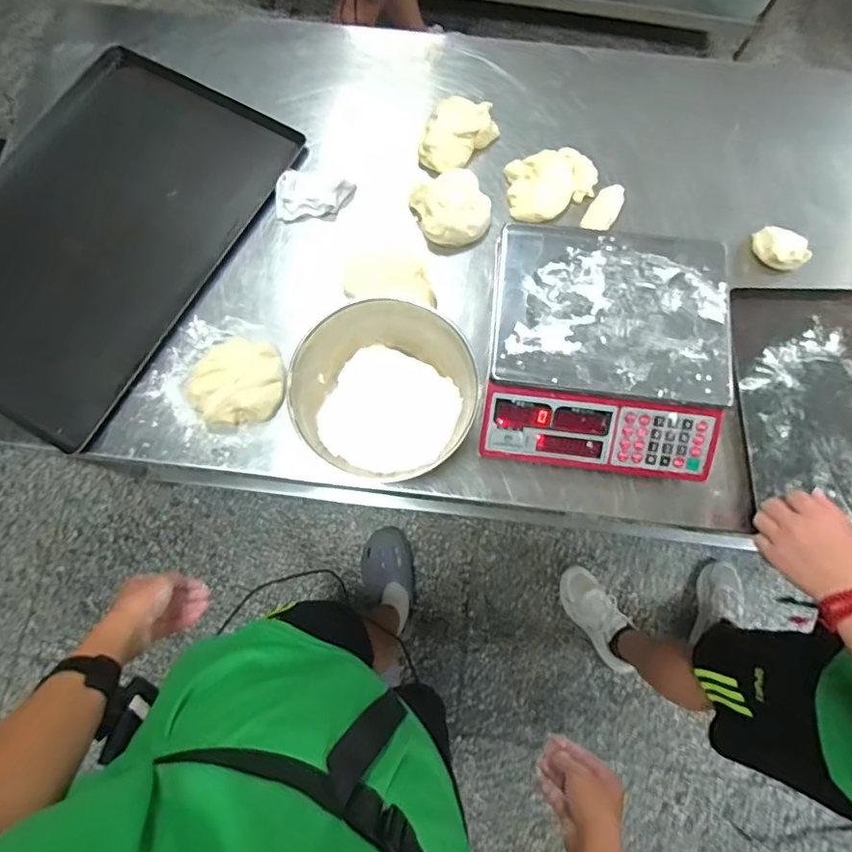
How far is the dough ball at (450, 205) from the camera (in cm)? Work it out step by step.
Endpoints: (437, 175), (471, 246)
Real size ≈ 12.1 cm
Size in pixels = sqrt((471 - 437)^2 + (246 - 175)^2) = 79 px
Focal length ≈ 540 px
Distance = focal length * real size / size in pixels = 540 * 12.1 / 79 = 82.7 cm
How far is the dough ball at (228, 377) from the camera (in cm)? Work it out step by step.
Endpoints: (185, 383), (284, 383)
Real size ≈ 14.1 cm
Size in pixels = 284 - 185 = 99 px
Distance = focal length * real size / size in pixels = 540 * 14.1 / 99 = 76.9 cm
